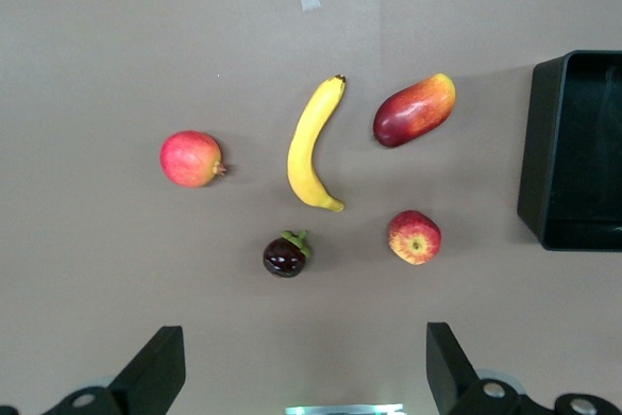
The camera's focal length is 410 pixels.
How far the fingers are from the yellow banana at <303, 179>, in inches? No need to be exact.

Something like 16 inches.

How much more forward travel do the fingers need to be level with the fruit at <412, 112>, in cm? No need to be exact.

About 36 centimeters.

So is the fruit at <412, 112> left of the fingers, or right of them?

Right, as far as I can tell.

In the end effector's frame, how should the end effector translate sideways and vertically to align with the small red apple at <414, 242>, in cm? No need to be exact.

The gripper should go 12 centimeters right and 6 centimeters down.

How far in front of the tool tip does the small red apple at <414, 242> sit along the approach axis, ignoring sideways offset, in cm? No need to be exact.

The small red apple at <414, 242>: 38 centimeters.

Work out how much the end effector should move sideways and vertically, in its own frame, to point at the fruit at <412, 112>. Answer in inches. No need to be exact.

Aligning the claw with the fruit at <412, 112> in the gripper frame takes 4 inches right and 4 inches up.

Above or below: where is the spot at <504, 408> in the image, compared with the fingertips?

In the image, the spot at <504, 408> is below the fingertips.

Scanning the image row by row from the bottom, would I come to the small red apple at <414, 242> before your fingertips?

No.

